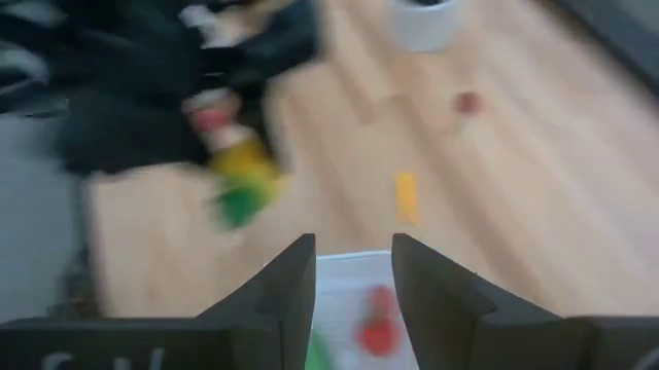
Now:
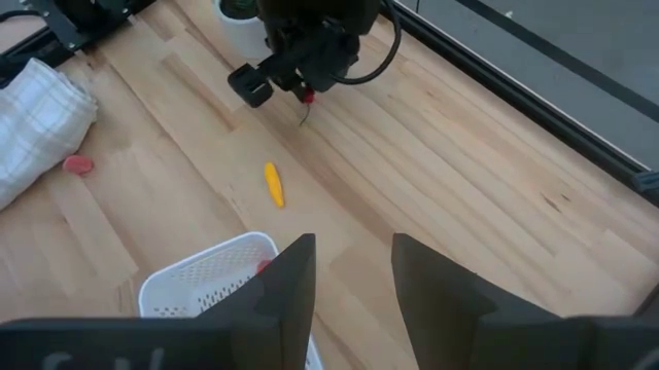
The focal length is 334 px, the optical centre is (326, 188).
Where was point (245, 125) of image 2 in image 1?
[386, 123]
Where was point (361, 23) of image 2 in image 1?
moved
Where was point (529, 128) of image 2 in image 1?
out of view
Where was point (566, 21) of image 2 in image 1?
out of view
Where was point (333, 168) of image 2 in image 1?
[477, 196]
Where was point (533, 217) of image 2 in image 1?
out of view
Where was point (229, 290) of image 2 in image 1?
[332, 296]
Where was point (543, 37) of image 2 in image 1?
out of view
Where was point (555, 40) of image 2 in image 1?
out of view
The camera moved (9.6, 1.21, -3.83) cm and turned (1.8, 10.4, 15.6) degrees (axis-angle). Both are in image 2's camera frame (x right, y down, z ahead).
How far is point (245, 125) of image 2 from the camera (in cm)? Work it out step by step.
Same point in image 1: (386, 123)
Lens distortion: small
Corrected for the turn = (386, 123) rotated by (-1.8, -10.4, -15.6) degrees = (307, 129)
Shift in x = 307 - 245 = 62 px
Pixels from centre = 307 - 326 = -19 px
Depth = (focal length × move right - pixels from centre × move ahead) / shift = (334 × 9.6 - (-19) × (-3.83)) / 62 = (3206.4 - 72.77) / 62 = 3133.63 / 62 = 50.5 cm
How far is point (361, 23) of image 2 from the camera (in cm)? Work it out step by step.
Same point in image 1: it moved, so can't triangulate
Depth ≈ 31.1 cm
